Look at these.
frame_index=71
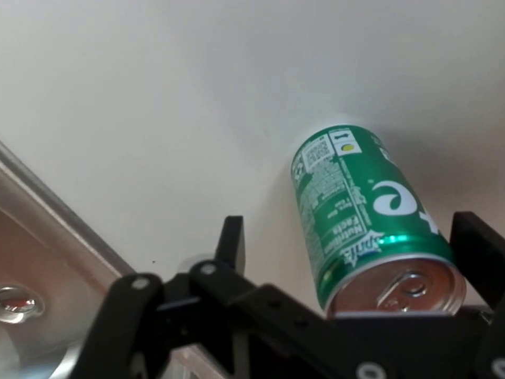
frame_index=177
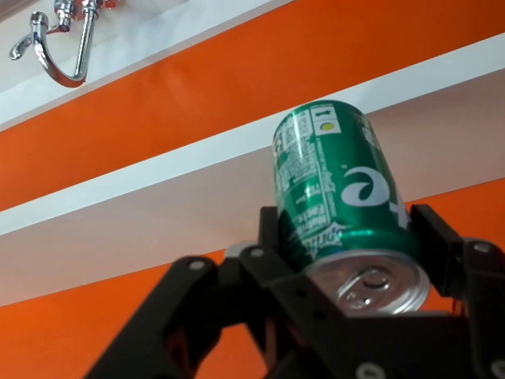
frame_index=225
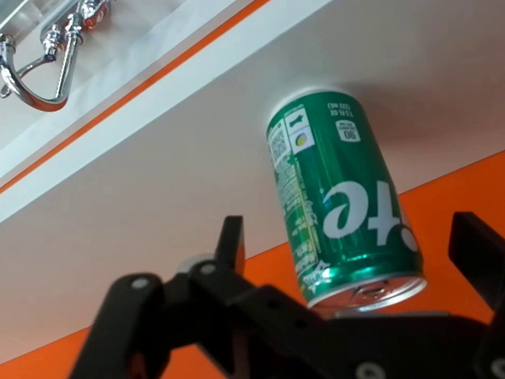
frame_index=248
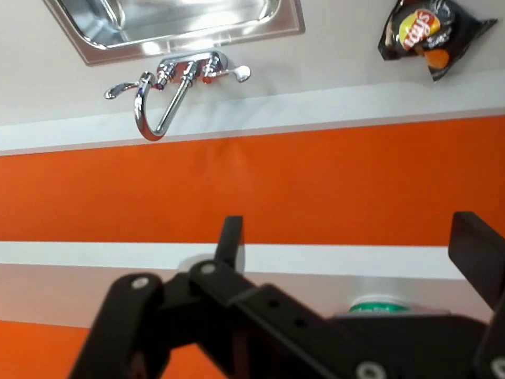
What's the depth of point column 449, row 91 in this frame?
~0.671 m
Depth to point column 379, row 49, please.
~0.670 m
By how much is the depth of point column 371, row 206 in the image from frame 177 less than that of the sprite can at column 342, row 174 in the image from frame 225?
0.036 m
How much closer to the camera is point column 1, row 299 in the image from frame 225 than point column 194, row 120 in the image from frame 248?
0.451 m
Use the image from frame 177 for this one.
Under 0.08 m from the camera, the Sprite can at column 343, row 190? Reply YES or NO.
NO
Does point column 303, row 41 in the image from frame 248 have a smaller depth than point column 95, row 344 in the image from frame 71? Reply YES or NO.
NO
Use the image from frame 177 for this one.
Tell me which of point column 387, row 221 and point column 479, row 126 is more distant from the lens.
Point column 479, row 126
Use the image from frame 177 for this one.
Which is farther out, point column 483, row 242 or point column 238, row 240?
Point column 238, row 240
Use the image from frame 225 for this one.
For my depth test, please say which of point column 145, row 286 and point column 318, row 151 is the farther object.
Point column 318, row 151
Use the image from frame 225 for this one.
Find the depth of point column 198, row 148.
~0.231 m
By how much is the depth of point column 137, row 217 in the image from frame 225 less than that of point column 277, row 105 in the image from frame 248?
0.495 m
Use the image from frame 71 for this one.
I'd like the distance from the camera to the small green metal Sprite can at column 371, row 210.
~0.145 m
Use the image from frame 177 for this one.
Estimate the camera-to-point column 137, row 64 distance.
~0.745 m
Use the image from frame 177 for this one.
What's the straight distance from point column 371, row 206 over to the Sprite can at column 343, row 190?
~0.012 m
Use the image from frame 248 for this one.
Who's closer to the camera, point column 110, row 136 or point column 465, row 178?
Point column 465, row 178
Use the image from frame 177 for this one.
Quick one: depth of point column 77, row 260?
~0.484 m
